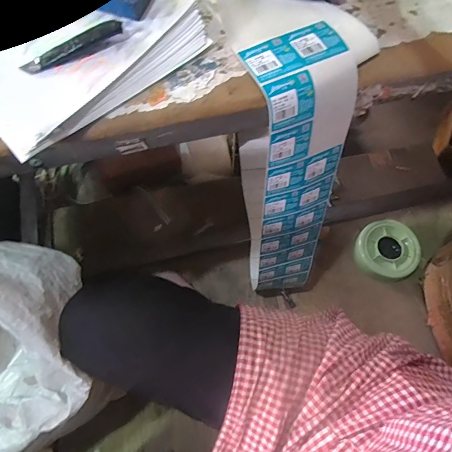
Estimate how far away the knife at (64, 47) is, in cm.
36.7
